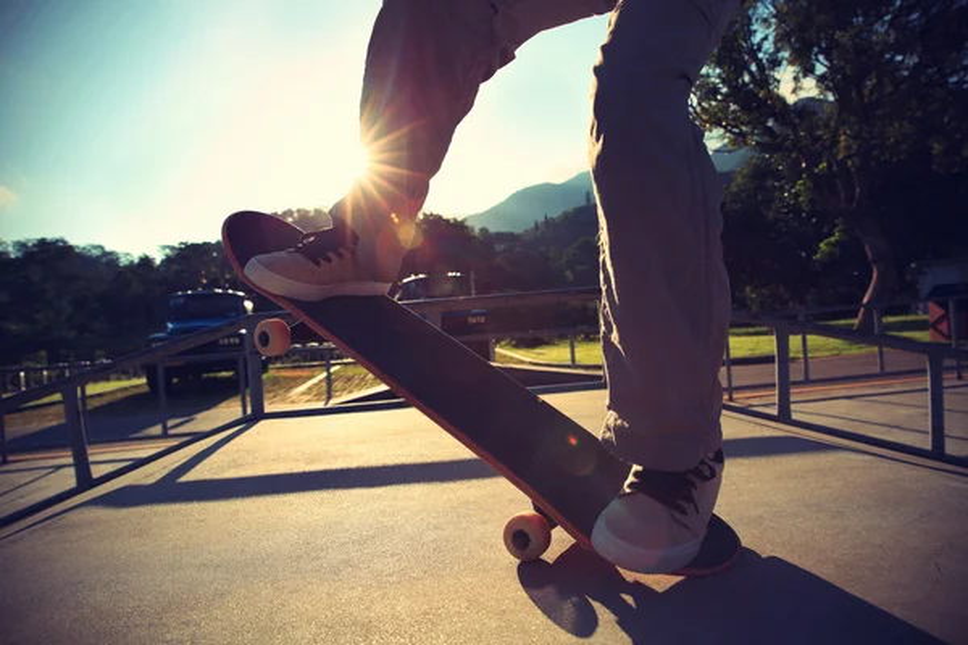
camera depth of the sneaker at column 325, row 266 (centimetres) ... 98.5
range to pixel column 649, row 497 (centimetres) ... 66.8
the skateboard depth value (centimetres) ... 86.7
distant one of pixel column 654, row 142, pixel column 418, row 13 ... pixel column 418, row 13
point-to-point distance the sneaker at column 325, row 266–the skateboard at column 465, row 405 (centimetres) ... 29.8
